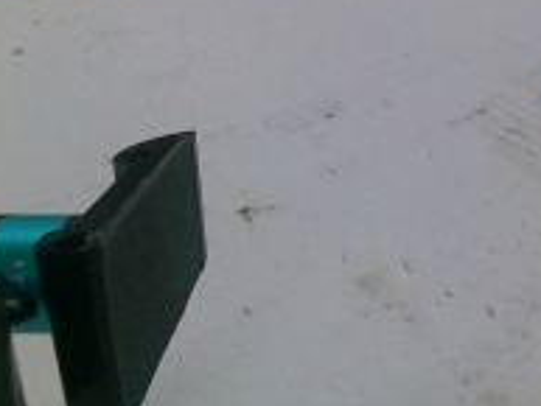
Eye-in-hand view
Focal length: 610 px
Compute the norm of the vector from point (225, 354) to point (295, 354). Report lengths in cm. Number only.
1.9
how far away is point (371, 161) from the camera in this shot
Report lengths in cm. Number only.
24.7
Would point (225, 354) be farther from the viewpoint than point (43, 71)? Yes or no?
No
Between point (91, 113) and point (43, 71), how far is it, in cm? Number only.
4.4
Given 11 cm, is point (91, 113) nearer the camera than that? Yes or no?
No
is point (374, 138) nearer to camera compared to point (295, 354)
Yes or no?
No
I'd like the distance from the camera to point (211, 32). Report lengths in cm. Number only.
33.1
